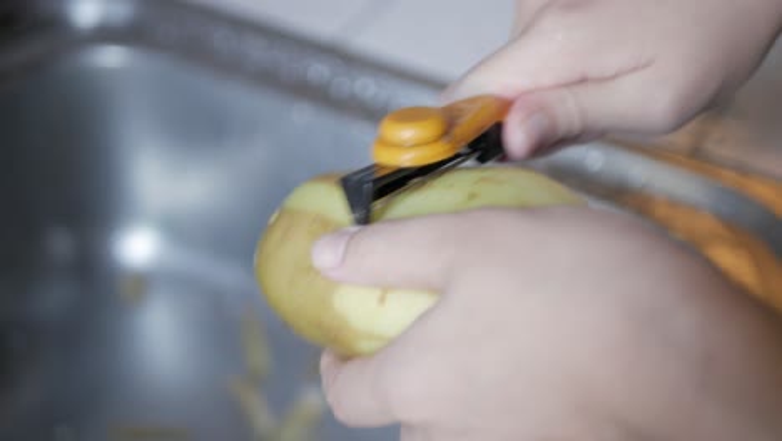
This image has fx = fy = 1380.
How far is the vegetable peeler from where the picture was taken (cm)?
45 cm.
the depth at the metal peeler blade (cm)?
46 cm.
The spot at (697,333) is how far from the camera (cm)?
41 cm.
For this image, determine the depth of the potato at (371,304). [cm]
46 cm.
